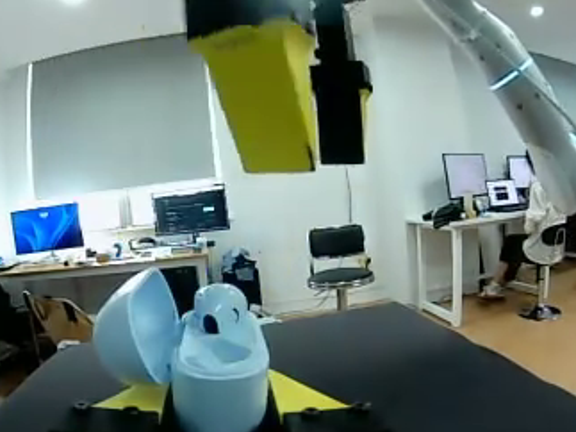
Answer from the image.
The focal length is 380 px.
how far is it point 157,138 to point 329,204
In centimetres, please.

about 140.9 centimetres

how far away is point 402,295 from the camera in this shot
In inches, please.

about 108.3 inches

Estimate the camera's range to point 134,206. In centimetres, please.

about 269.3 centimetres

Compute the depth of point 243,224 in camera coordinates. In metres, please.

about 2.790 metres

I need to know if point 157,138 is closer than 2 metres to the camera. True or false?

false

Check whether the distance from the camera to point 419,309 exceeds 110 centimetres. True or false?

true

